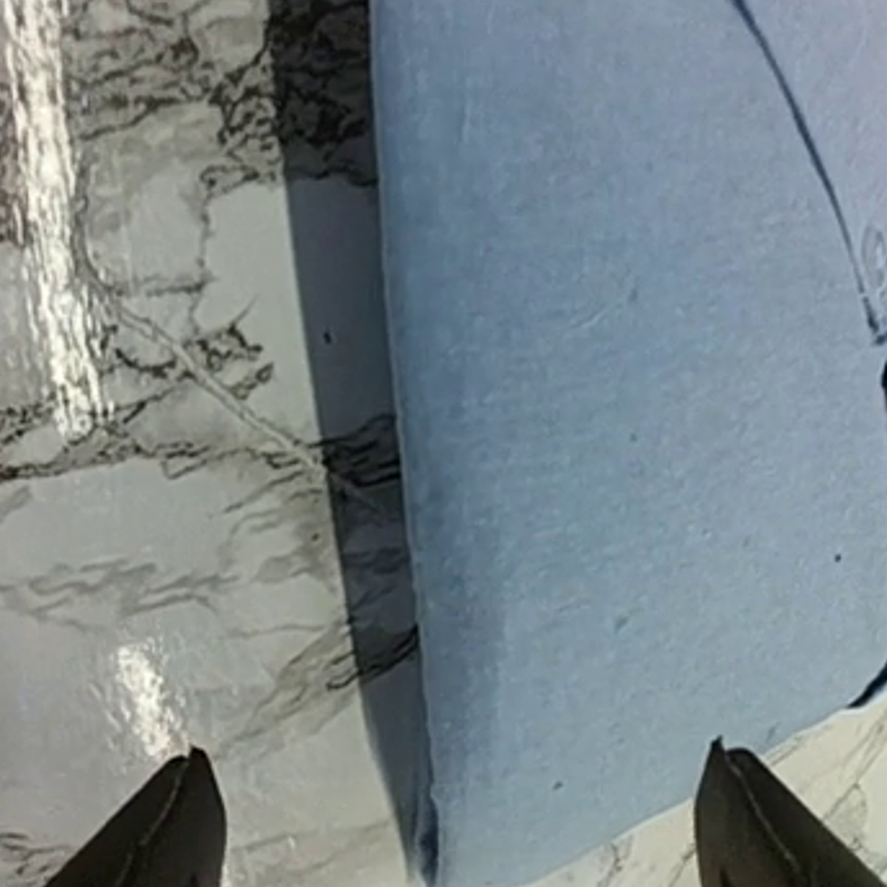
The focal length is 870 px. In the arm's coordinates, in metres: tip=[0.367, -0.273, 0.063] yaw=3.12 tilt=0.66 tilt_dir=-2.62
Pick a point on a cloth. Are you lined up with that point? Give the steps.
Cloth: pixel (725, 158)
Going straight down, the gripper lands at: (281, 642)
Error right in the image ≈ 0.068 m
Error up in the image ≈ 0.078 m
Image right, in the arm's axes = (cos(yaw), sin(yaw)) = (cos(3.12), sin(3.12)) = (-1.000, 0.022)
Image up, in the arm's axes = (-sin(yaw), cos(yaw)) = (-0.022, -1.000)
Move = error right × image right + error up × image up = 0.068 × (-1.000, 0.022) + 0.078 × (-0.022, -1.000) = (-0.070, -0.077) m
Target = tip + move = (0.367, -0.273) + (-0.070, -0.077) = (0.297, -0.350) m
Distance to move = √((-0.070)² + (-0.077)²) = 0.104 m
Lined up (within 0.02 m)? 0.104 ≥ 0.02, so no
